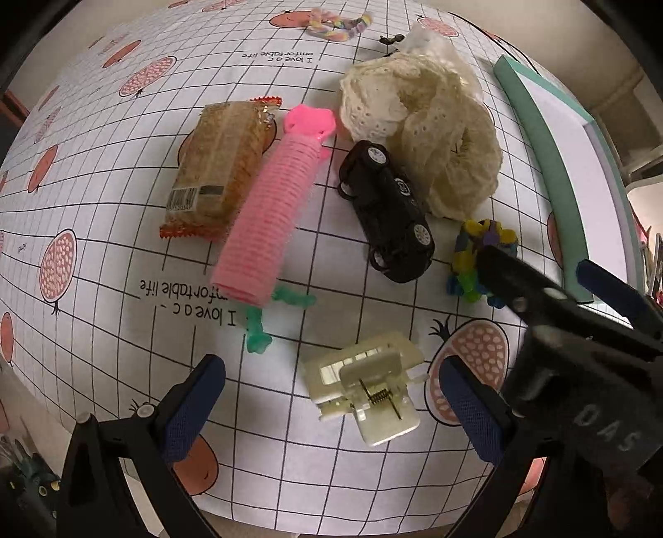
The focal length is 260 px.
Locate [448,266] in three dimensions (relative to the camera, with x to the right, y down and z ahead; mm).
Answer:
(70, -11, 139)

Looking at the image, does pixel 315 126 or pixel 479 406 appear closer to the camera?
pixel 479 406

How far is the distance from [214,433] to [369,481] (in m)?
0.10

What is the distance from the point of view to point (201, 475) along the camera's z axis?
111 mm

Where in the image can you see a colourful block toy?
(473, 257)

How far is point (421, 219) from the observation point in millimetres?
109

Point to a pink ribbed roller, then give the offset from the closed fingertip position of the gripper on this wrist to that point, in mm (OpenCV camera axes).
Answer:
[269,215], offset (-22, -60, -39)

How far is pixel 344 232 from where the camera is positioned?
0.447 feet

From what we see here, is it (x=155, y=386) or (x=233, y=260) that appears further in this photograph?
(x=155, y=386)

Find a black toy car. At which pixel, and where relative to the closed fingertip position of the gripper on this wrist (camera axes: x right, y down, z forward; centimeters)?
(385, 211), offset (2.7, -6.9, -1.6)

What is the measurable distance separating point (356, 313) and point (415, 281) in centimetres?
3.8

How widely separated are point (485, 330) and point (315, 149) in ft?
0.47

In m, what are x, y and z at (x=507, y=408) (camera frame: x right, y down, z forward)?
(0.059, 0.041, 0.062)

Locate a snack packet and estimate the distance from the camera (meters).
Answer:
(220, 166), 0.109 meters

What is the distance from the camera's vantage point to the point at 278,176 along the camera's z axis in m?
0.10

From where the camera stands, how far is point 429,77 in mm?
103

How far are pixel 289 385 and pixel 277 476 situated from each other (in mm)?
62

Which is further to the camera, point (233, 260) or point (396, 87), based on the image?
point (396, 87)

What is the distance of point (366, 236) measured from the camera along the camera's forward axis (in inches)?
5.37

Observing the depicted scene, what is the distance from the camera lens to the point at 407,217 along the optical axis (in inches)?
4.21

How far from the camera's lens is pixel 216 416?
11.8 cm
